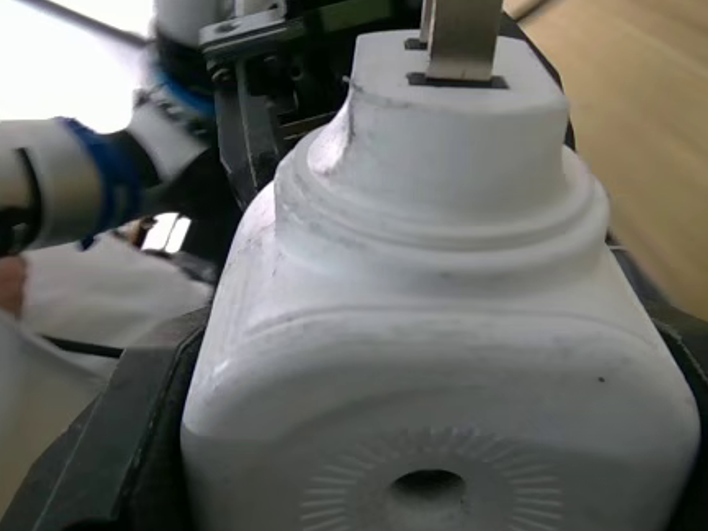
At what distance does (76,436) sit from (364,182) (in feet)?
0.131

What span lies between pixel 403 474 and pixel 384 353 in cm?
1.8

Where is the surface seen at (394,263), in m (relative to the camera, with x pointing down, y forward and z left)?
(0.000, 0.064, -0.004)

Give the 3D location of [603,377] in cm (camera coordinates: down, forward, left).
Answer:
(1.1, 6.3, -2.4)

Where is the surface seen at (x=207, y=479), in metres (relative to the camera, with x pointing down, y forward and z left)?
(0.023, 0.069, 0.016)

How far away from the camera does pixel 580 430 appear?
6.6 centimetres

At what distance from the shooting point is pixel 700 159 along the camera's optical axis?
1.044 ft

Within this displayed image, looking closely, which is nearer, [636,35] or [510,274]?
[510,274]

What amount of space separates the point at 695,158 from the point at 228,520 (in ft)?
1.062

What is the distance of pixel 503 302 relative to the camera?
0.211ft

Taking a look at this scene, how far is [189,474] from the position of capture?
0.069m

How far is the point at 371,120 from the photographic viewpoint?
6.3 centimetres

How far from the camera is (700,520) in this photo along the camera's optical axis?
0.227 feet

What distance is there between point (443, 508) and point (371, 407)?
22 mm

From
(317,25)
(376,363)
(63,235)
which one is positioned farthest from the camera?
(63,235)

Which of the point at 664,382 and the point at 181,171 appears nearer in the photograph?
the point at 664,382

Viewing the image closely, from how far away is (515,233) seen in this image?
6.5 cm

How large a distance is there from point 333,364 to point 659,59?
37.4cm

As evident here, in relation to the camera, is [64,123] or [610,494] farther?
[64,123]

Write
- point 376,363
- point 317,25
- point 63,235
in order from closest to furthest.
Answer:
1. point 376,363
2. point 317,25
3. point 63,235

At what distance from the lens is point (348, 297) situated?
64 millimetres

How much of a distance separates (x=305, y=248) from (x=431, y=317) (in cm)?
1.6

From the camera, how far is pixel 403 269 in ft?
0.209
